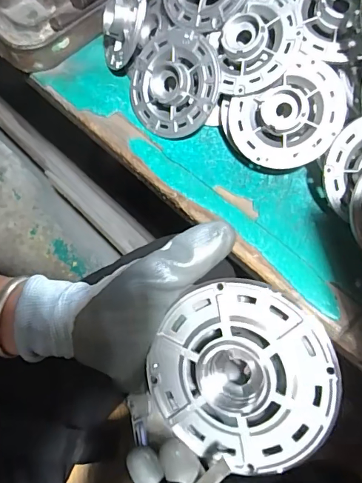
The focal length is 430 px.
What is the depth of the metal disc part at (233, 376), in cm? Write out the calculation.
Edge pixels: (244, 279), (244, 475)
Physical size ≈ 11.9 cm
Size in the image = 475 - 279 = 196 px
Depth = focal length * physical size / size in the image = 430 * 11.9 / 196 = 26.1 cm
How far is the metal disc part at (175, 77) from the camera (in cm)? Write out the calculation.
Edge pixels: (175, 27), (175, 139)
Physical size ≈ 12.2 cm
Size in the image = 139 - 27 = 112 px
Depth = focal length * physical size / size in the image = 430 * 12.2 / 112 = 46.8 cm
